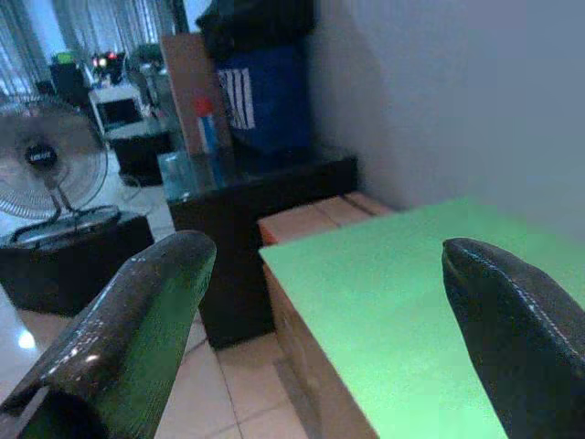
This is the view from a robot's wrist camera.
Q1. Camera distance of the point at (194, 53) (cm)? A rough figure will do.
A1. 107 cm

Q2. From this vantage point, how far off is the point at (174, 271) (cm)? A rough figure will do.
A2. 8 cm

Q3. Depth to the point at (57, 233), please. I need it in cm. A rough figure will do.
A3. 125 cm

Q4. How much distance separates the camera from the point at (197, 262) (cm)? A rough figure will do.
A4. 9 cm

